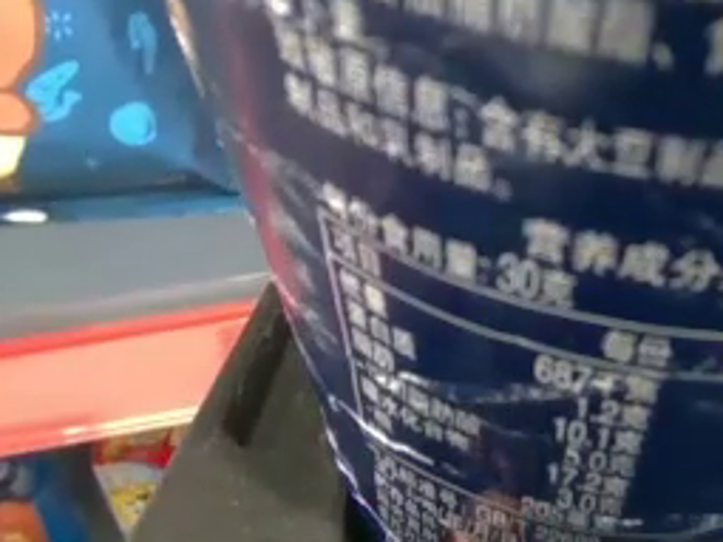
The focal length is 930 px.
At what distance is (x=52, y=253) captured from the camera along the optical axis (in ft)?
1.194

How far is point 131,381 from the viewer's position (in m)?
0.345

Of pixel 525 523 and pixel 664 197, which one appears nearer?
pixel 664 197

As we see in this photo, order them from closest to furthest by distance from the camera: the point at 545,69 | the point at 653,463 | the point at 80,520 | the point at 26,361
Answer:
1. the point at 545,69
2. the point at 653,463
3. the point at 26,361
4. the point at 80,520

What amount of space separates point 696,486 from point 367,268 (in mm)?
27

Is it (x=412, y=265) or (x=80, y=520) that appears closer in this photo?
(x=412, y=265)

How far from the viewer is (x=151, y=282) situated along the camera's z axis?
0.350 m

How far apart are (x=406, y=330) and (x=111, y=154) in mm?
311

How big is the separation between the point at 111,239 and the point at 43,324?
4.3cm

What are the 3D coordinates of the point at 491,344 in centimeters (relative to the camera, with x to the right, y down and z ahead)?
(0.7, 0.4, 5.3)

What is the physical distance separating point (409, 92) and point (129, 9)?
1.057ft

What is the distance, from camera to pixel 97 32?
1.094 feet

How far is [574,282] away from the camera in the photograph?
0.046m

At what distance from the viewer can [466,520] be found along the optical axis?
71 mm

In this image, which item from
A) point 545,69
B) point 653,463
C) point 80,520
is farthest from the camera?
point 80,520

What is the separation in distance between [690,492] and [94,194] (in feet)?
1.089

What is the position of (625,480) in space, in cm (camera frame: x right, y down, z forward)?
(1.7, 1.4, 6.0)

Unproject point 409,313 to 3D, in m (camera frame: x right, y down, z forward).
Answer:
(0.003, 0.002, 0.054)

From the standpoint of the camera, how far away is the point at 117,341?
33.9 cm

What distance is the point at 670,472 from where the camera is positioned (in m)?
0.059

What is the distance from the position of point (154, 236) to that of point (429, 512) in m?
0.306

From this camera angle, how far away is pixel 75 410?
347 millimetres

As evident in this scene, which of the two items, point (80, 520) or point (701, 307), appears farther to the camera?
point (80, 520)
